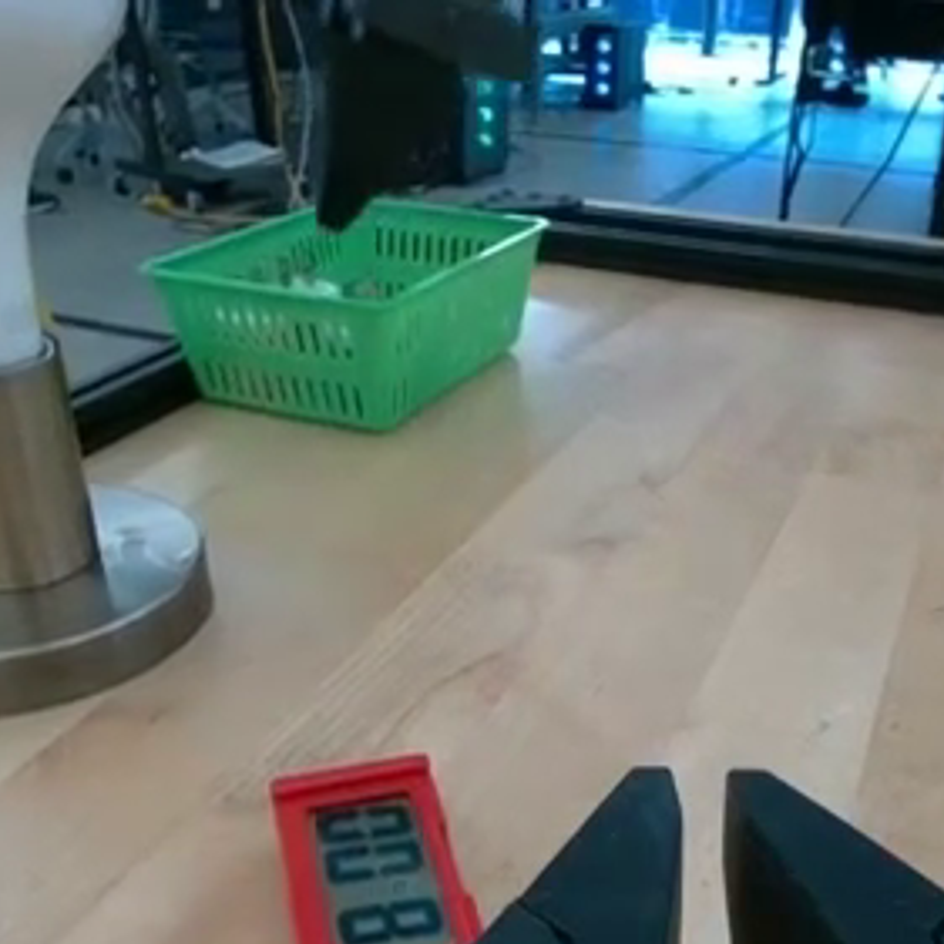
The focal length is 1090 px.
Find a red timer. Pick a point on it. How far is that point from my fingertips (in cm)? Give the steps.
Where the fingertips would meet: at (694, 806), depth ≈ 11.0 cm
Red timer: at (388, 918), depth ≈ 20.7 cm
Ahead = object depth - fingertip depth = 20.7 - 11.0 = 9.7 cm
Right of the fingertips ≈ -4.9 cm
Down from the fingertips ≈ 3.8 cm
Distance = √(ahead² + right² + down²) = √(9.7² + (-4.9)² + 3.8²) = 11.5 cm
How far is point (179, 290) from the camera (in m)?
0.418
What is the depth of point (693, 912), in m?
0.227
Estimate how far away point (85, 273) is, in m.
3.321
